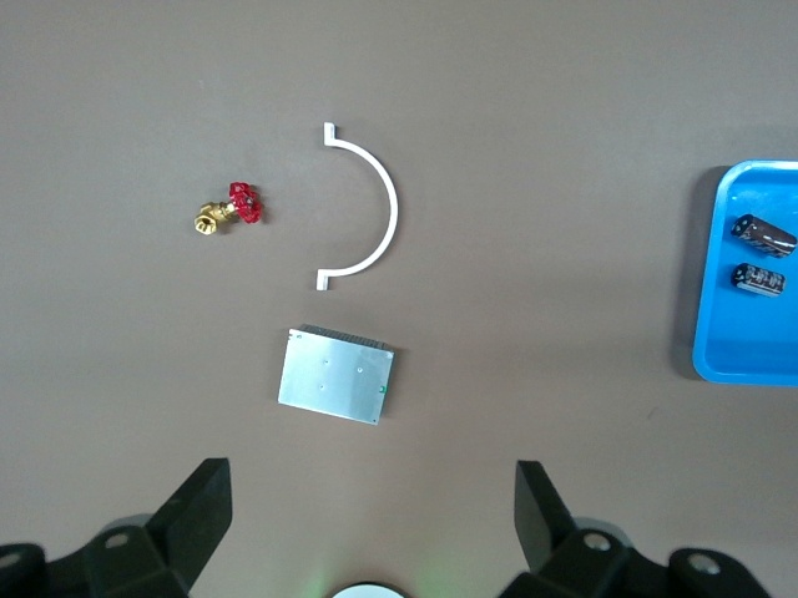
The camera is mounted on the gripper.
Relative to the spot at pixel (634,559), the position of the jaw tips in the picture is higher.
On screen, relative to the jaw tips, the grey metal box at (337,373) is higher.
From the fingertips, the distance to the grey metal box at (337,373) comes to 43.6 cm.
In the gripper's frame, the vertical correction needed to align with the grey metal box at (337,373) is 6.0 cm down.
